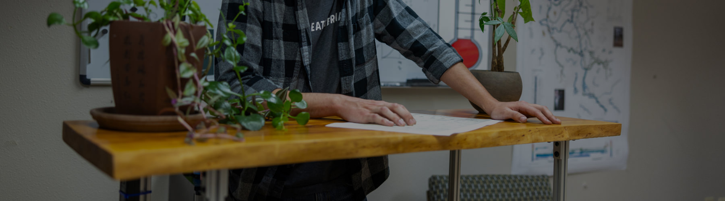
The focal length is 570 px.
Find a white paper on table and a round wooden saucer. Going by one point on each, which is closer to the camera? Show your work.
White paper on table: pixel (427, 125), depth ~ 130.8 cm
Round wooden saucer: pixel (140, 122), depth ~ 103.4 cm
Depths: 103.4 < 130.8
Closer: round wooden saucer
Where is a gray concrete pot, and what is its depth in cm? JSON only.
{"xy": [500, 85], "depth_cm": 178.2}
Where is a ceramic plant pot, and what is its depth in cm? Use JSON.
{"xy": [146, 65], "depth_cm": 103.0}
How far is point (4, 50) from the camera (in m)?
1.924
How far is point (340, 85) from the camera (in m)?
1.788
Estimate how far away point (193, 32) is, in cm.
105.9
